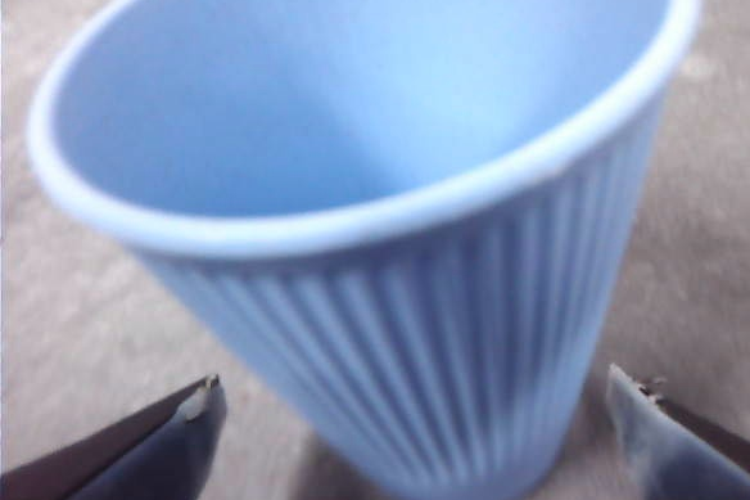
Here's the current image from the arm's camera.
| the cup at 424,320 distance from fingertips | 2.9 inches. |
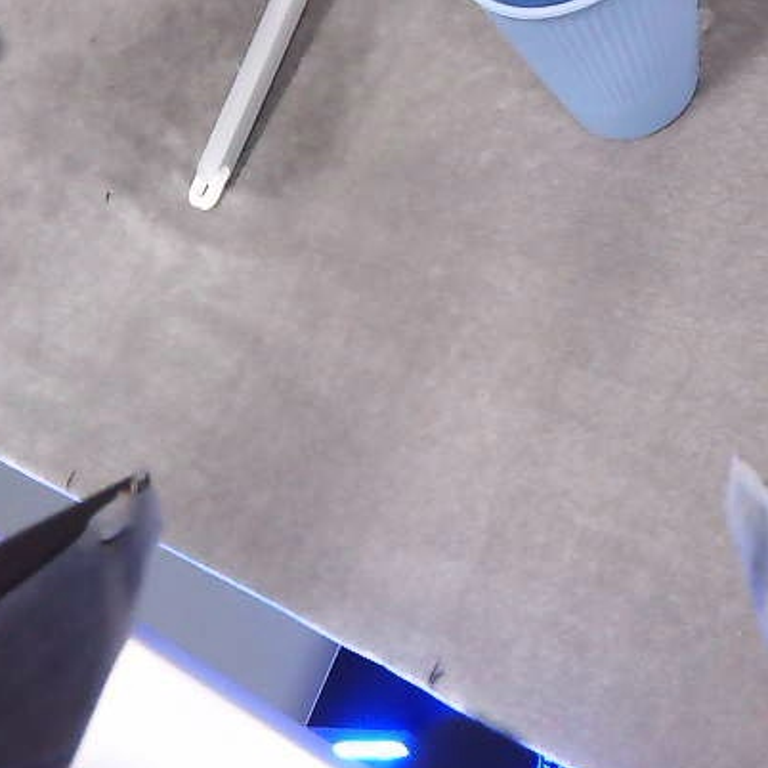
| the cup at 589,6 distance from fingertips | 7.5 inches. |
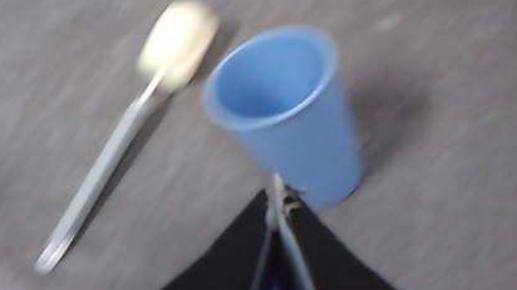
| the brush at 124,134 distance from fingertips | 15.7 inches. |
